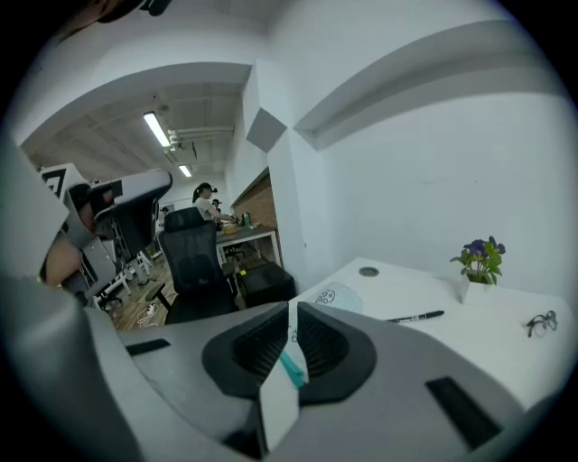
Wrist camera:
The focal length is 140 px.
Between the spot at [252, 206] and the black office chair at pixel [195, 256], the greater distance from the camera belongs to the spot at [252, 206].
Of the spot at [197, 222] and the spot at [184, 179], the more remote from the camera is the spot at [184, 179].
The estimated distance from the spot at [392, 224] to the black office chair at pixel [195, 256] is 140.1 cm.
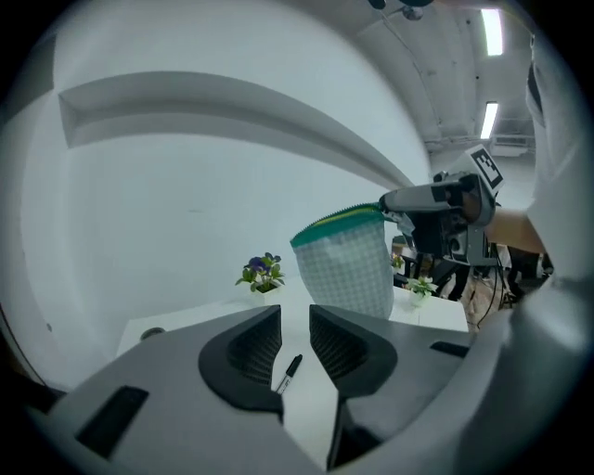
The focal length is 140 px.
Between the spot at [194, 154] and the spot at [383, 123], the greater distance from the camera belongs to the spot at [383, 123].
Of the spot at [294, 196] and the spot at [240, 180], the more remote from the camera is the spot at [294, 196].
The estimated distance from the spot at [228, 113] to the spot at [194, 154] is 22.8 cm.
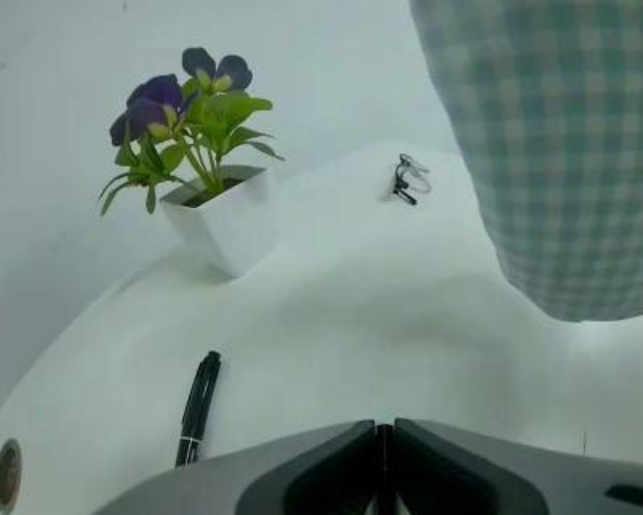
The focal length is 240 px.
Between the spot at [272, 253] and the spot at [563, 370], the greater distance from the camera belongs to the spot at [272, 253].
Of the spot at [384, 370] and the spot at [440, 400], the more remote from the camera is the spot at [384, 370].
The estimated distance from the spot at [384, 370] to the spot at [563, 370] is 11.3 cm.
